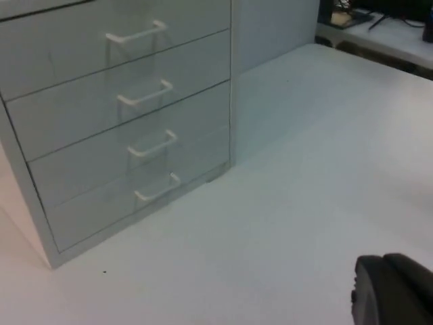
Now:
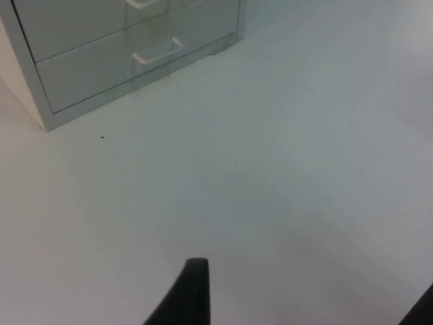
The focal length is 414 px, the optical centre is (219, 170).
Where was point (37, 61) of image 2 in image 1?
[46, 210]
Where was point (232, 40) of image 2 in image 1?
[226, 168]
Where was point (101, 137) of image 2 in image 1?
[104, 271]
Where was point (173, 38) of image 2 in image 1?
[171, 174]
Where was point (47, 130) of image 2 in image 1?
[52, 268]
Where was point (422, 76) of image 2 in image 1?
[405, 195]
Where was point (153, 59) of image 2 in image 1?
[154, 193]
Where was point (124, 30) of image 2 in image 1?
[127, 173]
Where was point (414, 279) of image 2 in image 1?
out of view
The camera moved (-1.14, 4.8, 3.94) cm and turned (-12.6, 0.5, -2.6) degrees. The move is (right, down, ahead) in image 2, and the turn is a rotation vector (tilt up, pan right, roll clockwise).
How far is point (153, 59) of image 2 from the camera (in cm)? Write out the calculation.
In image 1: (154, 193)
Lens distortion: small
With the camera's turn undone = (154, 193) rotated by (12.6, -0.5, 2.6) degrees = (151, 98)
Parallax in y = 98 - 59 = 39 px
Pixels from centre = 98 - 170 = -72 px
Depth = (focal length · move down - pixels from centre · move ahead) / parallax = (414 · 4.8 - (-72) · 3.94) / 39 = (1987.2 - (-283.68)) / 39 = 2270.88 / 39 = 58.2 cm
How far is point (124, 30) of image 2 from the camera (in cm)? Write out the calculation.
In image 1: (127, 173)
Lens distortion: small
With the camera's turn undone = (127, 173) rotated by (12.6, -0.5, 2.6) degrees = (123, 76)
Parallax in y = 76 - 30 = 46 px
Pixels from centre = 76 - 170 = -94 px
Depth = (focal length · move down - pixels from centre · move ahead) / parallax = (414 · 4.8 - (-94) · 3.94) / 46 = (1987.2 - (-370.36)) / 46 = 2357.56 / 46 = 51.3 cm
